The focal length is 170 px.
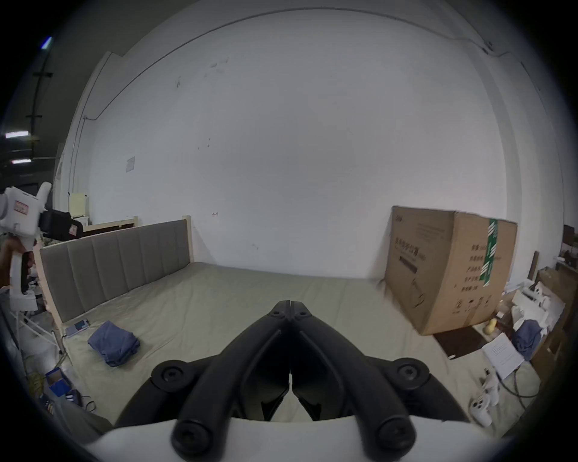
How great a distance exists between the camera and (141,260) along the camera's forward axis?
78.6 cm

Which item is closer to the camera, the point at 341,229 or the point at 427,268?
the point at 427,268

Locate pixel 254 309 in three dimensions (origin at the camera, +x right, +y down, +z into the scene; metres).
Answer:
(-0.156, 0.356, 0.716)

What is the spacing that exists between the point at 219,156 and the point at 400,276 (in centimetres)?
144.0

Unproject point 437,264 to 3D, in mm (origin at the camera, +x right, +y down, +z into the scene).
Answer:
(555, 122, 474)

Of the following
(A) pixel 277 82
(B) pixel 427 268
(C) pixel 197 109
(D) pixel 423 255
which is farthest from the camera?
(C) pixel 197 109

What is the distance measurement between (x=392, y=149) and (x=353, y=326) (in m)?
1.06

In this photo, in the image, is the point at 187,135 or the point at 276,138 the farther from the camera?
the point at 187,135

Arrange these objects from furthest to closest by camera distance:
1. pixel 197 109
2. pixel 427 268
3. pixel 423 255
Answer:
1. pixel 197 109
2. pixel 423 255
3. pixel 427 268

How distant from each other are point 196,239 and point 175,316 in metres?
0.82

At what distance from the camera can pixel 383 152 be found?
3.061ft

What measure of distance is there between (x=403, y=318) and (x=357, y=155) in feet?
3.15

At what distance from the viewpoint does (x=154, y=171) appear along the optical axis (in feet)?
4.21

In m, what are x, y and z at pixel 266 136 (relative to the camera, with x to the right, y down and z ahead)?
(-0.152, -0.657, 1.059)

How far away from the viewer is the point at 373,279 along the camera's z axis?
1.04m

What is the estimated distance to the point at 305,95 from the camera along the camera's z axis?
3.139ft

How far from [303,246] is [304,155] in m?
0.60

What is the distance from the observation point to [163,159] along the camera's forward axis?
1.24 m

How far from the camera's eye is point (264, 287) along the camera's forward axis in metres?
0.94

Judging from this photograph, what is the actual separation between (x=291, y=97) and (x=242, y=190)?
2.523 feet

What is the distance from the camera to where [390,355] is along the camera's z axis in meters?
0.41

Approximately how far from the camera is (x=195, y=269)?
3.753ft

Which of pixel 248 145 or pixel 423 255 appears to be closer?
pixel 423 255
